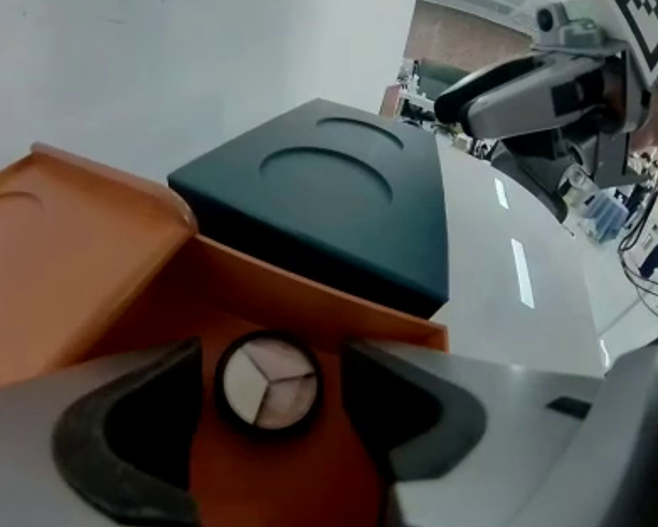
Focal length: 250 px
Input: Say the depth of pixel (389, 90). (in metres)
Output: 1.215 m
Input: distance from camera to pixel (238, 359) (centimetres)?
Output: 10.8 cm
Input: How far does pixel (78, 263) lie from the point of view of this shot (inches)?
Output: 2.5 in
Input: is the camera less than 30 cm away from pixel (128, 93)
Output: yes
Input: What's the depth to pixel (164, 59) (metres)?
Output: 0.164 m
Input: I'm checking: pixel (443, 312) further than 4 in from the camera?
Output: yes
